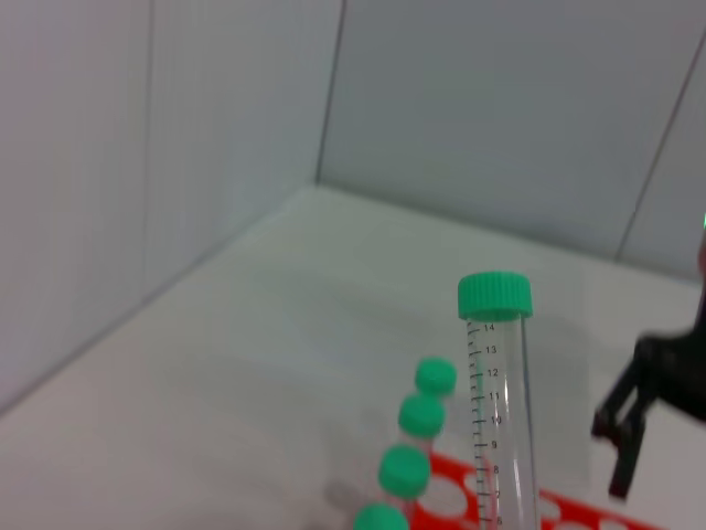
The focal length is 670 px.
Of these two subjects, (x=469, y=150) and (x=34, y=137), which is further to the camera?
(x=469, y=150)

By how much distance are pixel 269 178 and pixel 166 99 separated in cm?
24.0

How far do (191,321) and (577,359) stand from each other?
332 millimetres

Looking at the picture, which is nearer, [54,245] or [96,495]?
[96,495]

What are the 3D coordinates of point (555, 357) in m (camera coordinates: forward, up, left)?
(0.587, -0.078, -0.182)

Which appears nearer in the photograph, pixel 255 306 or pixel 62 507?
pixel 62 507

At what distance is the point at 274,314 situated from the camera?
0.570 metres

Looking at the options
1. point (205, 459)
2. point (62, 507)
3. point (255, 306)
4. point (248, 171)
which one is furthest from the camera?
point (248, 171)

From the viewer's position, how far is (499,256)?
2.465ft

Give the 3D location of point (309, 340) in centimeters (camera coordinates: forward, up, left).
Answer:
(54.5, -5.9, 3.0)

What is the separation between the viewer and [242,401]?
0.466 meters

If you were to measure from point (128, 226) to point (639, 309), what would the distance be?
508mm

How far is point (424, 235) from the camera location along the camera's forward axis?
76.8 centimetres

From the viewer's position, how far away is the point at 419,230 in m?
0.779

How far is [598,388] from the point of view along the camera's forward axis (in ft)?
1.825

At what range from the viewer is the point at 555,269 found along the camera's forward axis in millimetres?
747

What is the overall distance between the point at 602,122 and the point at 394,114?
23.4 centimetres

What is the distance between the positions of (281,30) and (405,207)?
0.291 meters

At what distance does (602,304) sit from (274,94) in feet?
1.295

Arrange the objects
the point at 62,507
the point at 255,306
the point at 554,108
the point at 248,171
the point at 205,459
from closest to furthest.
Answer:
1. the point at 62,507
2. the point at 205,459
3. the point at 255,306
4. the point at 248,171
5. the point at 554,108

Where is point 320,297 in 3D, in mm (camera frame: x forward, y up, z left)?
(607, -27, 23)

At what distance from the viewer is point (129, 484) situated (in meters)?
0.389

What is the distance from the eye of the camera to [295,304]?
59.0 centimetres
